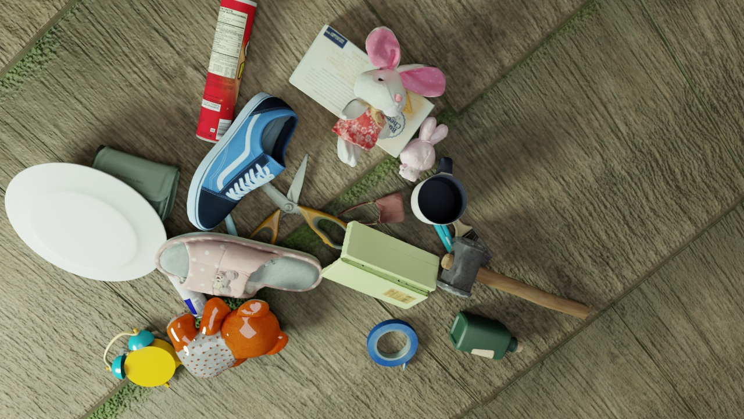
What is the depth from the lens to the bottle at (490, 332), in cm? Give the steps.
Edge pixels: (451, 327), (521, 348)
Real size parallel to the image plane ≈ 13.7 cm
Size in pixels = sqrt((521 - 451)^2 + (348 - 327)^2) = 73 px
Focal length ≈ 530 px
Depth = focal length * real size / size in pixels = 530 * 13.7 / 73 = 99.5 cm
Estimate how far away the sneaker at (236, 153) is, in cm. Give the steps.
Edge pixels: (289, 105), (194, 226)
Real size parallel to the image plane ≈ 23.5 cm
Size in pixels = sqrt((289 - 194)^2 + (226 - 105)^2) = 154 px
Depth = focal length * real size / size in pixels = 530 * 23.5 / 154 = 80.9 cm
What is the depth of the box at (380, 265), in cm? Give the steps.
Edge pixels: (341, 248), (436, 288)
Real size parallel to the image plane ≈ 17.6 cm
Size in pixels = sqrt((436 - 341)^2 + (288 - 248)^2) = 103 px
Depth = focal length * real size / size in pixels = 530 * 17.6 / 103 = 90.6 cm
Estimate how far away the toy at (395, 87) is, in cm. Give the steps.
Edge pixels: (338, 157), (441, 71)
Real size parallel to the image plane ≈ 19.6 cm
Size in pixels = sqrt((441 - 338)^2 + (157 - 71)^2) = 134 px
Depth = focal length * real size / size in pixels = 530 * 19.6 / 134 = 77.5 cm
